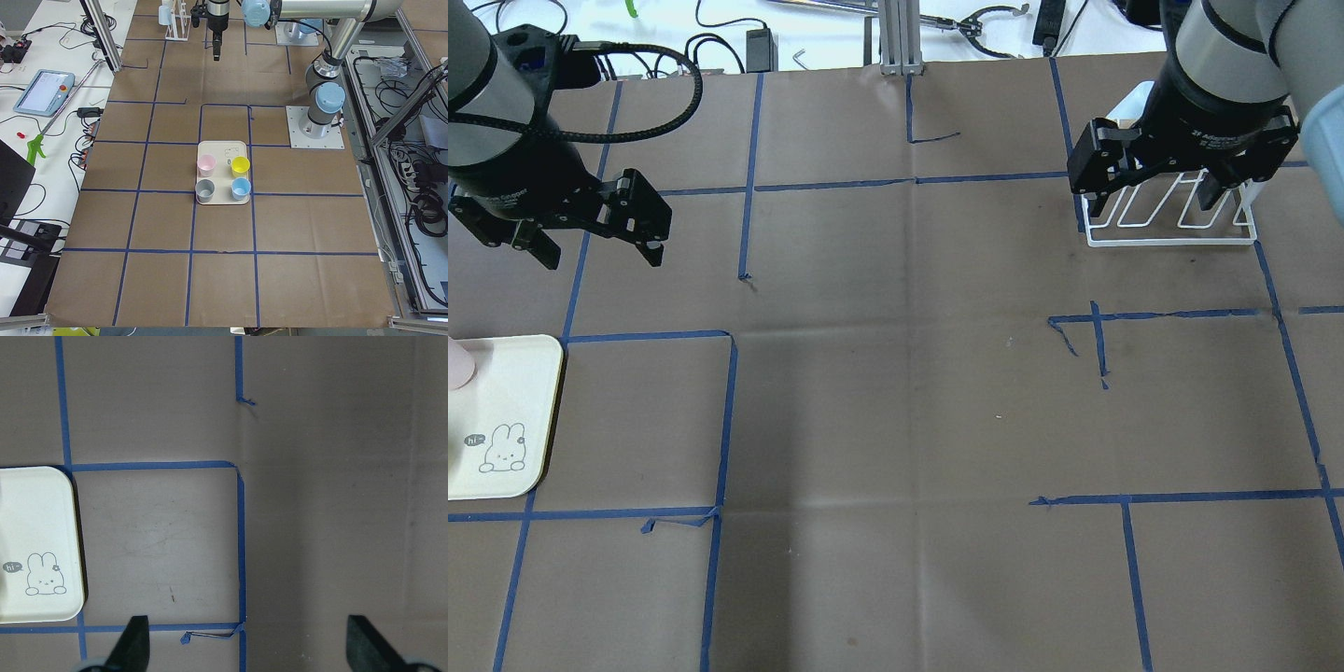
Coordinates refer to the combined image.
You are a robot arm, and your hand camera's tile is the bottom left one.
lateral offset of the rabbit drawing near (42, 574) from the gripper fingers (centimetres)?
27.9 cm to the left.
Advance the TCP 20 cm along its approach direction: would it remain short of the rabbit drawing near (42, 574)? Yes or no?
Yes.
